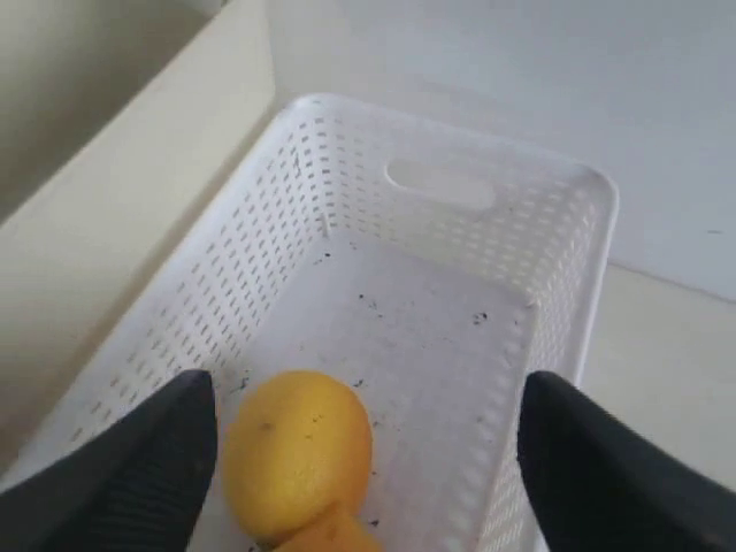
<question>Looking at the picture, what's the actual width of the lemon located at (297, 451)? No need to be exact. Write numbers in words.</question>
<answer>two inches</answer>
